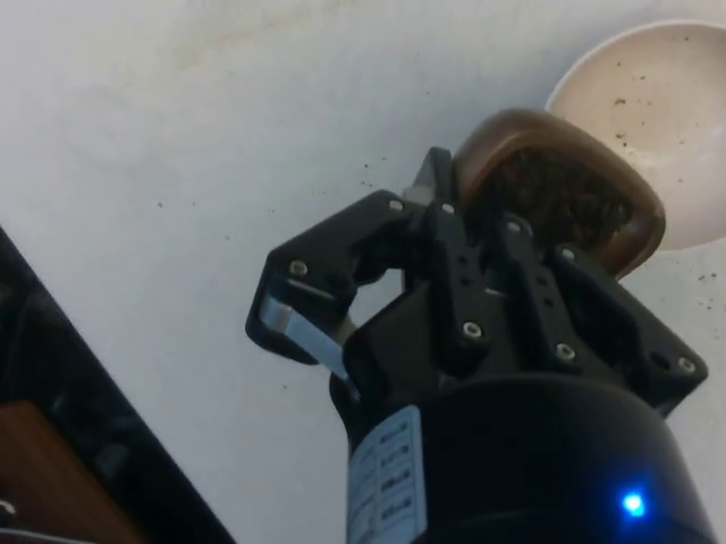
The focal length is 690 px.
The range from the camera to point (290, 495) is 67 centimetres.
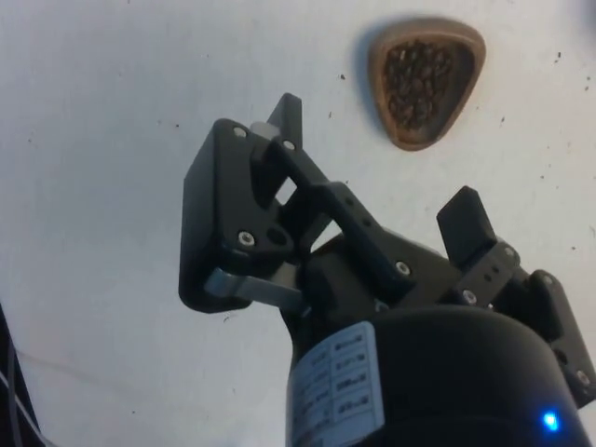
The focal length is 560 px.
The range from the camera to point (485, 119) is 42 centimetres.
